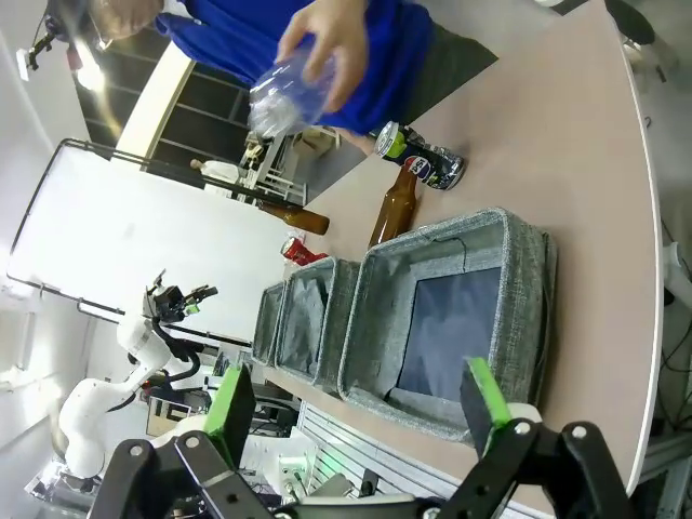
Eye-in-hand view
| front-most of pixel (52, 144), pixel (26, 268) | Pixel (26, 268) |
| front-most of pixel (96, 156), pixel (278, 28) | Pixel (278, 28) |
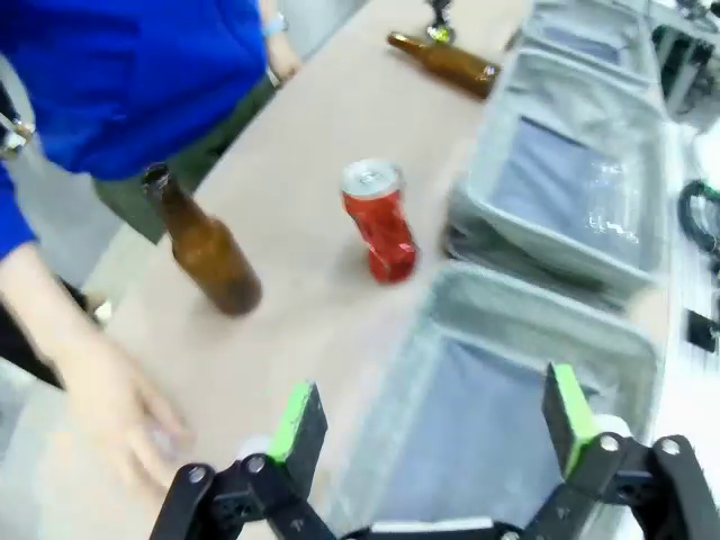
| front-most of pixel (493, 278), pixel (279, 173) | Pixel (493, 278) |
| front-most of pixel (624, 245), pixel (204, 189) | Pixel (624, 245) |
